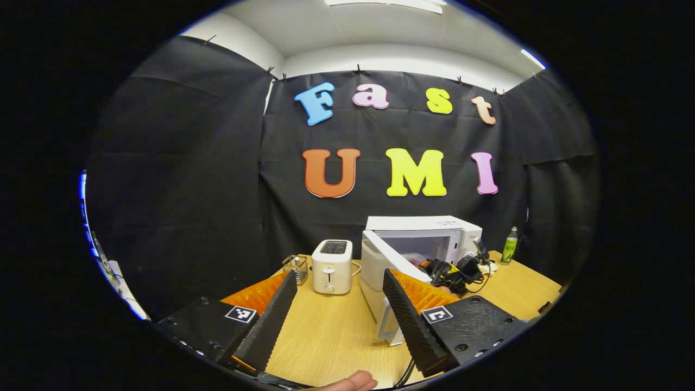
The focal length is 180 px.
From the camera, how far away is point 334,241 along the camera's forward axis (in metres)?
0.63

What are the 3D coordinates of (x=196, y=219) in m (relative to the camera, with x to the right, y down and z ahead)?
(-0.622, 0.102, 0.524)

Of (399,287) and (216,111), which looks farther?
(216,111)

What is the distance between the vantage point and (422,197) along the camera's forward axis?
851 mm

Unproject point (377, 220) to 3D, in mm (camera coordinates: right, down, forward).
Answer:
(125, 99, 672)

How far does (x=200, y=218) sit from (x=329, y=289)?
0.61 m

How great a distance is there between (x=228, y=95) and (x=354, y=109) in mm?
726

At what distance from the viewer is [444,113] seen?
83.2cm

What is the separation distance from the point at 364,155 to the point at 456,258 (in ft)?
2.33

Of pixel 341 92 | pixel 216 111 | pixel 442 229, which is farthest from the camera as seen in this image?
pixel 341 92

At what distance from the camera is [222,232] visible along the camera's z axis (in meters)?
0.64

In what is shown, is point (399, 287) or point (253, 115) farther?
point (253, 115)

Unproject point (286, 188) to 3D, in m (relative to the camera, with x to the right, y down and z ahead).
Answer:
(-0.311, -0.060, 0.886)

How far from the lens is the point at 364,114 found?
35.26 inches

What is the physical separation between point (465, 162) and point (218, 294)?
5.048 ft

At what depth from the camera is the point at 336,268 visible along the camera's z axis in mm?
455

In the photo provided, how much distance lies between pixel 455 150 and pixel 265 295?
3.535 ft

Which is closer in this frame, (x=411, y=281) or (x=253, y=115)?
(x=411, y=281)

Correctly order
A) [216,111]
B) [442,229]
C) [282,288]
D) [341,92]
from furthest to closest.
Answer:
[341,92], [216,111], [442,229], [282,288]

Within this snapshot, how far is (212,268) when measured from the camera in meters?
0.56

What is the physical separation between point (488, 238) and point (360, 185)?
0.87 metres

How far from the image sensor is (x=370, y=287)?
0.40m

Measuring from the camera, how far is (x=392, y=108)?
882mm
